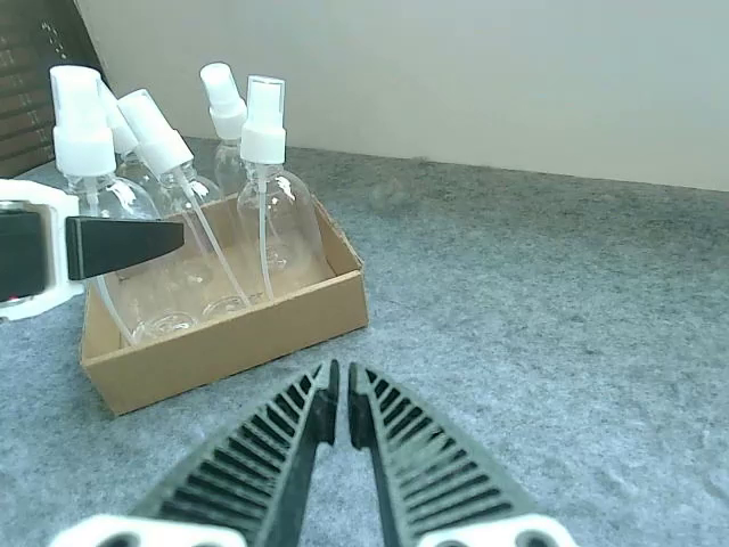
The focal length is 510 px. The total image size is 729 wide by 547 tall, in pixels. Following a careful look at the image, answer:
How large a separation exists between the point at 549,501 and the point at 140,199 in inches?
8.88

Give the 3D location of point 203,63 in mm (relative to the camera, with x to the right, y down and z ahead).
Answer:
(-191, -231, 566)

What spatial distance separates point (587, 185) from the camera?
1.354 feet

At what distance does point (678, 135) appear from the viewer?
37.5cm

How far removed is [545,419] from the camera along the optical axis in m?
0.242

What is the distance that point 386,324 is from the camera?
31.1 centimetres

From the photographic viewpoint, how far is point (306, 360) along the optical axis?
0.294 m

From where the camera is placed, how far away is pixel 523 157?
44.3cm

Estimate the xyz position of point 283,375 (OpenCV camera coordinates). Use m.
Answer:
(-0.053, 0.057, 0.287)

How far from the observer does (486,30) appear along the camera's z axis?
0.400m

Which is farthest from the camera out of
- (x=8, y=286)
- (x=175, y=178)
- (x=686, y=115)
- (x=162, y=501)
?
(x=686, y=115)

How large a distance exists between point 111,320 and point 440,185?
0.907 ft

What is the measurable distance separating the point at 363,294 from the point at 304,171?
250mm

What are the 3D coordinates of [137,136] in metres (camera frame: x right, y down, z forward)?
(-0.124, -0.071, 0.265)

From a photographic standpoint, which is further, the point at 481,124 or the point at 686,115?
the point at 481,124

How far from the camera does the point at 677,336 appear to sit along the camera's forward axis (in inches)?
10.71

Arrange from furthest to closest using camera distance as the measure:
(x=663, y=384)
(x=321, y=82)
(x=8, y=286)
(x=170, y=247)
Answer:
(x=321, y=82) → (x=663, y=384) → (x=170, y=247) → (x=8, y=286)

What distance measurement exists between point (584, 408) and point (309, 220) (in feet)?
0.567

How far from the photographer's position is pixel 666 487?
208 millimetres

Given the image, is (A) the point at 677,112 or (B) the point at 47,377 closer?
(B) the point at 47,377

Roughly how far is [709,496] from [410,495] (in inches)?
7.00

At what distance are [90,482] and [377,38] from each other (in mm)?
391
